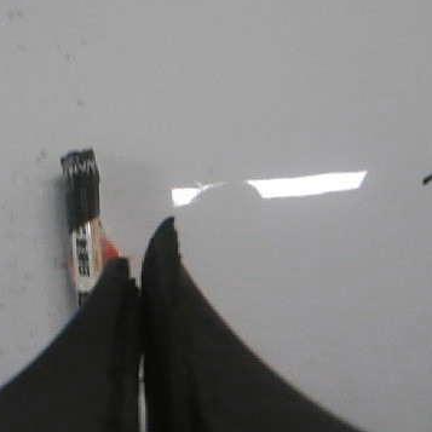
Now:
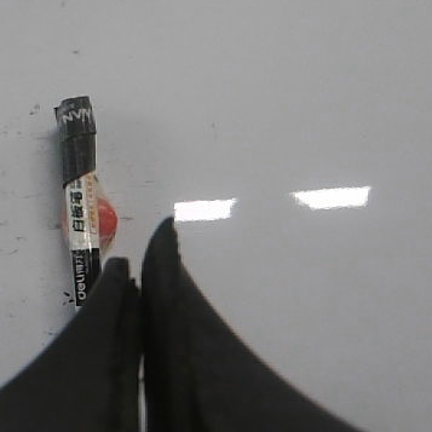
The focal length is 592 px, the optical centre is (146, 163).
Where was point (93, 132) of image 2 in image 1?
[97, 182]
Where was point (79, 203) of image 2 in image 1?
[84, 249]
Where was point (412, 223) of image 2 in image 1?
[396, 263]
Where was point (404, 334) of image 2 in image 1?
[387, 369]
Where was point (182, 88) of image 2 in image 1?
[180, 134]
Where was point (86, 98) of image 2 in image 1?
[90, 151]
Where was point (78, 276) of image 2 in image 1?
hidden
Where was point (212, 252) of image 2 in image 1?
[208, 290]
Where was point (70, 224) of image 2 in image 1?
[76, 268]
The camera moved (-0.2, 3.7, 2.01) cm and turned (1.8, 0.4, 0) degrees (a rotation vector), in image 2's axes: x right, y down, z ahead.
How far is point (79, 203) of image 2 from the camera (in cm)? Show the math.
Match in image 1: (84, 249)
Lens distortion: small
With the camera's turn undone = (84, 249) rotated by (-1.8, -0.4, 0) degrees = (79, 268)
Parallax in y = 268 - 203 = 65 px
Pixels from centre = 268 - 163 = 105 px
Depth = (focal length · move down - pixels from centre · move ahead) / parallax = (592 · 3.7 - 105 · 2.01) / 65 = (2190.4 - 211.05) / 65 = 1979.35 / 65 = 30.5 cm
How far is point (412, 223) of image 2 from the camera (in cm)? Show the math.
Match in image 1: (396, 263)
Lens distortion: small
With the camera's turn undone = (396, 263) rotated by (-1.8, -0.4, 0) degrees = (393, 282)
Parallax in y = 282 - 223 = 59 px
Pixels from centre = 282 - 163 = 119 px
Depth = (focal length · move down - pixels from centre · move ahead) / parallax = (592 · 3.7 - 119 · 2.01) / 59 = (2190.4 - 239.19) / 59 = 1951.21 / 59 = 33.1 cm
